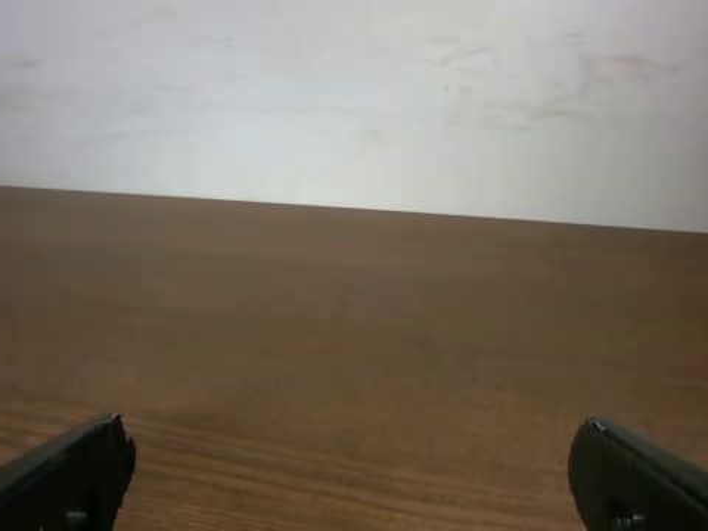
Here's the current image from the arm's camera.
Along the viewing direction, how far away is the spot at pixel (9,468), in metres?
Approx. 0.068m.
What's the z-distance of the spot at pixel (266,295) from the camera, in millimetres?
Approx. 457mm.
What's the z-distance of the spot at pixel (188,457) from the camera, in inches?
Approx. 11.6in.
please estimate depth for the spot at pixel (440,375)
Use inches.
Approx. 14.2in.
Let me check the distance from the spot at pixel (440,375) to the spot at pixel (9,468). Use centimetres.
Approx. 31.9cm.
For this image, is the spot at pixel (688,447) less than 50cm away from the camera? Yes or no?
Yes.
